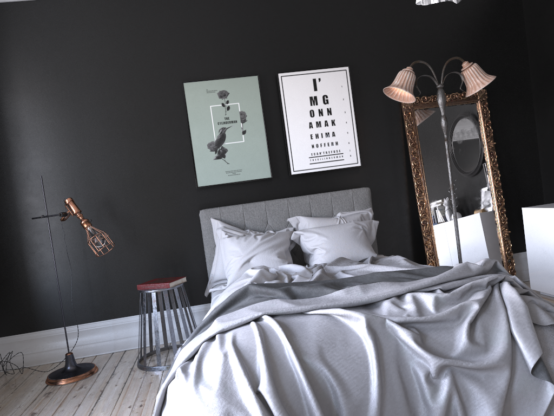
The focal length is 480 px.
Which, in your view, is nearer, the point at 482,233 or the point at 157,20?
the point at 157,20

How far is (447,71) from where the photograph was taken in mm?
5268

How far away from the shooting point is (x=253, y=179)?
4.95 meters

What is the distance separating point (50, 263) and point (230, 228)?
5.99 feet

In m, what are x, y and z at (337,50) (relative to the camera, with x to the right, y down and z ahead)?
(0.64, -1.77, 5.09)

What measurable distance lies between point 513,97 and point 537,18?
2.74ft

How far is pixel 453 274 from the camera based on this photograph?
2.82 m

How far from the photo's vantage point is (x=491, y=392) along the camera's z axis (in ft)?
7.42

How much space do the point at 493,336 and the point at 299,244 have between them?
2.39m

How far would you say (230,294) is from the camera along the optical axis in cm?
329

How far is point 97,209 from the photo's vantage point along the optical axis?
4785 mm

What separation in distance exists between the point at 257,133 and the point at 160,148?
988mm

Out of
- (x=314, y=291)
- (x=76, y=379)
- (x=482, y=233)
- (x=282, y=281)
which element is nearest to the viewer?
(x=314, y=291)

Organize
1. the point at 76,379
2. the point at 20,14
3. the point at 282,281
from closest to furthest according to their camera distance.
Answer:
the point at 282,281
the point at 76,379
the point at 20,14

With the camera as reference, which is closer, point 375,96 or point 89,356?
point 89,356

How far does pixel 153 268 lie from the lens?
488cm

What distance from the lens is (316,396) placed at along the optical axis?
7.34 ft

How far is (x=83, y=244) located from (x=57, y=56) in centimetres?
185

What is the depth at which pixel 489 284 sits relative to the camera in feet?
8.81

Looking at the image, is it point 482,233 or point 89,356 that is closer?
point 89,356

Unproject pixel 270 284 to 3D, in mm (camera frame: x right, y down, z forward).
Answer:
(-39, 421, 3014)

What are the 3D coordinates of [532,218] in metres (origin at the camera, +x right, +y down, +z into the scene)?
(2.51, 0.01, 4.73)

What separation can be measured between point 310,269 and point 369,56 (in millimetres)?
2626
